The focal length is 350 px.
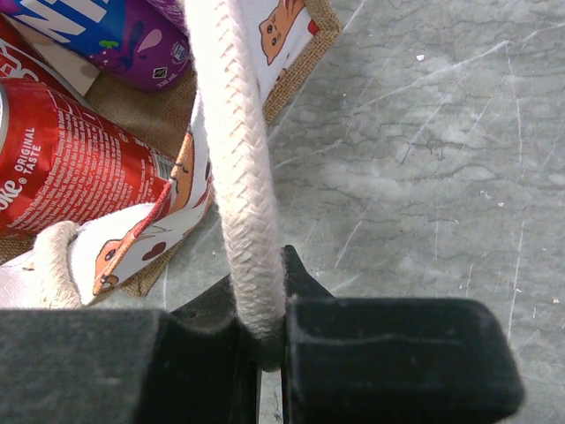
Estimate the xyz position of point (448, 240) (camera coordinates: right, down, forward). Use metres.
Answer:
(0.089, 0.017, 0.192)

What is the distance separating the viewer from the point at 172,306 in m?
0.228

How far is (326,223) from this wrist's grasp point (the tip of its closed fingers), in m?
0.064

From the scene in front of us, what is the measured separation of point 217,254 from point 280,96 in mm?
107

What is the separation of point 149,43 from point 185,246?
12.3 centimetres

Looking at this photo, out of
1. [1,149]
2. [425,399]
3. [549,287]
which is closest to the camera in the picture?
[425,399]

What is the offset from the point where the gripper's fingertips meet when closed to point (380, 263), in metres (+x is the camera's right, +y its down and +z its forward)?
(0.055, 0.014, 0.050)

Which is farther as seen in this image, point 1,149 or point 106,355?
point 1,149

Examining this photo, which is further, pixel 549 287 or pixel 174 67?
pixel 174 67

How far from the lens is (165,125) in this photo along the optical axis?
9.25 inches

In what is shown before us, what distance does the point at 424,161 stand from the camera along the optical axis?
0.647ft

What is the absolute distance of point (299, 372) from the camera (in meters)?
0.029

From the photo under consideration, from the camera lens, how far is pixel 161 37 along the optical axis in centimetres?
19.8

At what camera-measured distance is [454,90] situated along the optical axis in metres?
0.196

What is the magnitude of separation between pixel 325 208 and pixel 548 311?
12.9 centimetres

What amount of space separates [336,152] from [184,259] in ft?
0.391

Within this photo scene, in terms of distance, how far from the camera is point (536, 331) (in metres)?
0.179

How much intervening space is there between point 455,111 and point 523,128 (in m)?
0.037

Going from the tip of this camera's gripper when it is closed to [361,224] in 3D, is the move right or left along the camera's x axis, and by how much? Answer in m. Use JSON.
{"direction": "right", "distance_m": 0.045}

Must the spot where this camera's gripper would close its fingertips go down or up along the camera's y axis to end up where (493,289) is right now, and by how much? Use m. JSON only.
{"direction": "down", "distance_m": 0.026}

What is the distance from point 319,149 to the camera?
211 millimetres

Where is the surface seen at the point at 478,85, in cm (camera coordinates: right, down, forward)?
(10.7, -7.0, 19.3)

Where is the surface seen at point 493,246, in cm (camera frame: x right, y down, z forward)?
(11.0, 2.0, 18.6)

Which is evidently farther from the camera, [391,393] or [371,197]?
[371,197]

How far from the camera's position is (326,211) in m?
0.208

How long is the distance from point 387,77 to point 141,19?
0.457 ft

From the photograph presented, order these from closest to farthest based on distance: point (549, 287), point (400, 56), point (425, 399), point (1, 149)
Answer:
point (425, 399)
point (1, 149)
point (549, 287)
point (400, 56)
